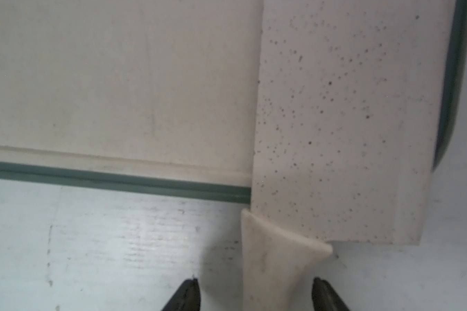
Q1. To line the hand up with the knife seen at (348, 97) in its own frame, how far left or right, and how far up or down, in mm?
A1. right by 35 mm / up by 69 mm

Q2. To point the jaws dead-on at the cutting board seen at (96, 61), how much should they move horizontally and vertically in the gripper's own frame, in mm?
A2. left by 60 mm / up by 80 mm

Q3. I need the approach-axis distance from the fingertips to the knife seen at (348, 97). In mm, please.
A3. about 23 mm

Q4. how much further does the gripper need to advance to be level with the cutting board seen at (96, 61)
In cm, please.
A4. about 3.4 cm

